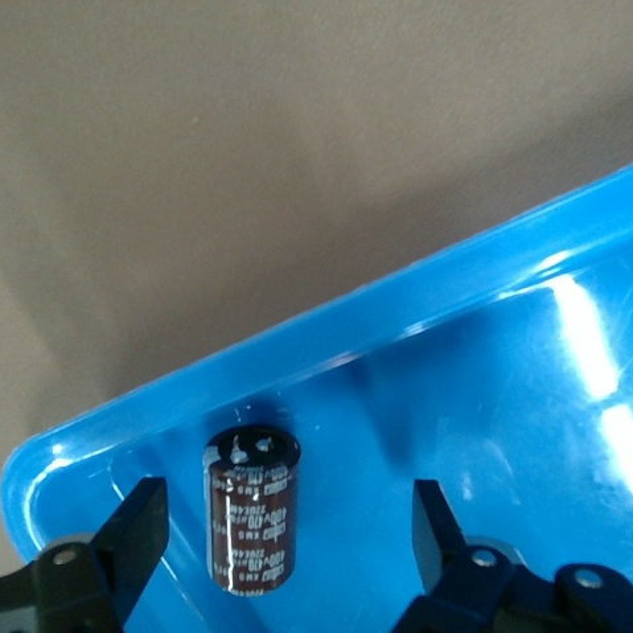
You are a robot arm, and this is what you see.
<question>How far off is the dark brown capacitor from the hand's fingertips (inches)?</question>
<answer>The fingertips are 0.7 inches from the dark brown capacitor.</answer>
